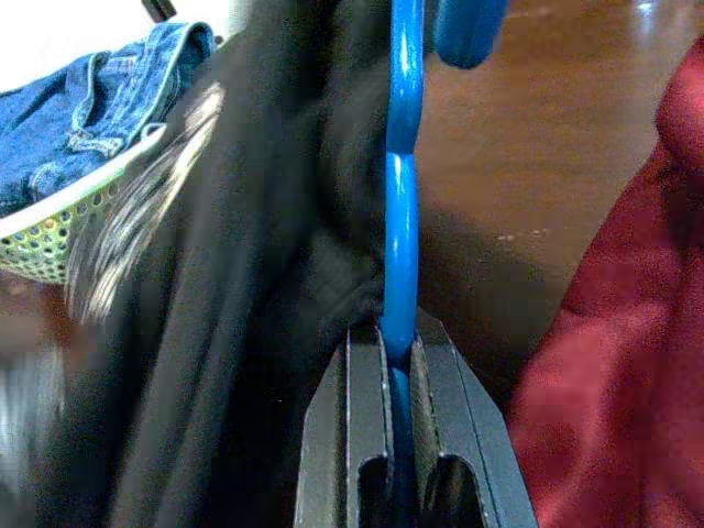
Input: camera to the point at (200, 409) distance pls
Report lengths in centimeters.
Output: 8.9 centimeters
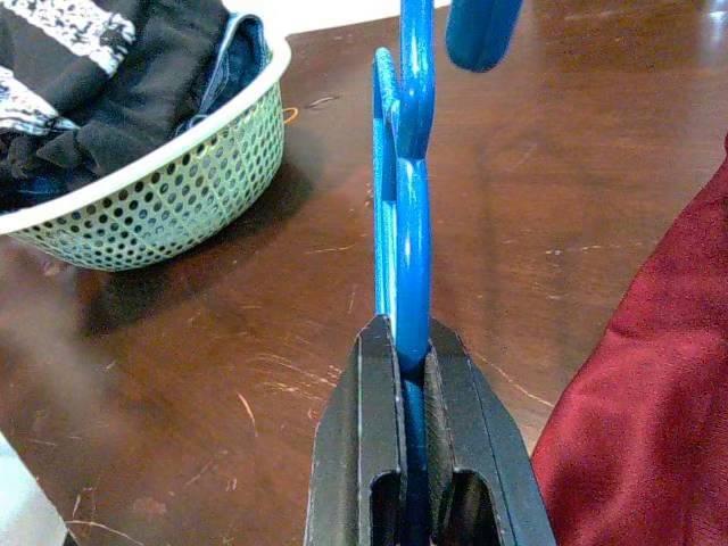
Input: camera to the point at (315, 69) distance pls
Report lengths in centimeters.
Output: 57.7 centimeters
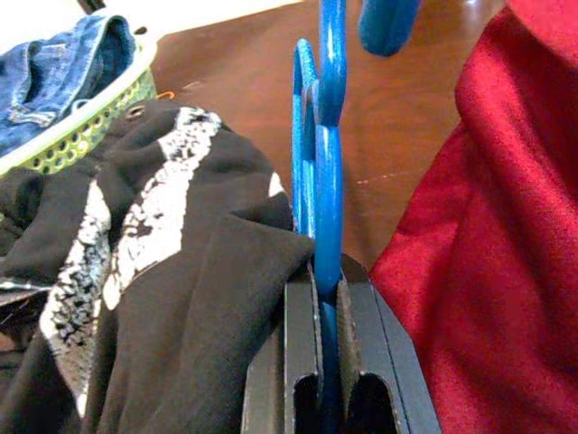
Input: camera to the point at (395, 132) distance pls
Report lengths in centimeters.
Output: 26.2 centimeters
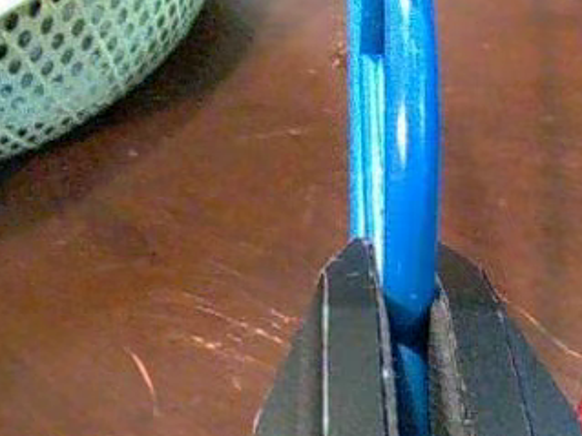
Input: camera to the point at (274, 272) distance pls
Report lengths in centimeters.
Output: 24.4 centimeters
